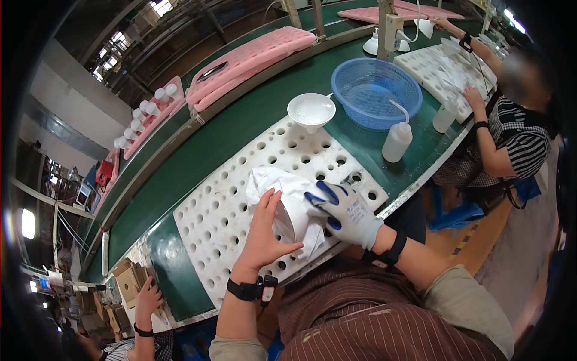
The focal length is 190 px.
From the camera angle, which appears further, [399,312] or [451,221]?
[451,221]

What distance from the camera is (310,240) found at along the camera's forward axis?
38.9cm

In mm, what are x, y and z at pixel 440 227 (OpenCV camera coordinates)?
(956, 260, 861)

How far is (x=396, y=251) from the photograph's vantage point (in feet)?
0.982

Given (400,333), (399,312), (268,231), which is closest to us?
(400,333)

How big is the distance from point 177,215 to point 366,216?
0.558 metres

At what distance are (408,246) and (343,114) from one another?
42.8cm

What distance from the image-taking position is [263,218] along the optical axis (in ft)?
1.132

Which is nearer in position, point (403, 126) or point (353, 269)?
point (403, 126)

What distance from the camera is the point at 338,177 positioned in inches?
17.46

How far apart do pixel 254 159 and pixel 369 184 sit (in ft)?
1.040

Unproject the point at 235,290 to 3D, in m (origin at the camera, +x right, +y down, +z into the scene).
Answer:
(-0.104, 0.200, 0.302)

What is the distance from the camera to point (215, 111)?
0.640m

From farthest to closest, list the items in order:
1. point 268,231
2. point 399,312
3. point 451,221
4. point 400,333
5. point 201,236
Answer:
point 451,221
point 201,236
point 268,231
point 399,312
point 400,333

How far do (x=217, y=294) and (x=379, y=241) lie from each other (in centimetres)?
43.0

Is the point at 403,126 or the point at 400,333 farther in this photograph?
the point at 403,126

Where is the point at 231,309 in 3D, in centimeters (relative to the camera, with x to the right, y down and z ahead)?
(-11.2, 23.7, 28.7)

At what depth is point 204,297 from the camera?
18.18 inches

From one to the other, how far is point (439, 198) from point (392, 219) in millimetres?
730

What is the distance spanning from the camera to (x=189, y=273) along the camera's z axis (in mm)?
491

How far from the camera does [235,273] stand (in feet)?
1.055

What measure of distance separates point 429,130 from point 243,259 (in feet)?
2.135

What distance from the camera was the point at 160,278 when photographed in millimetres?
512
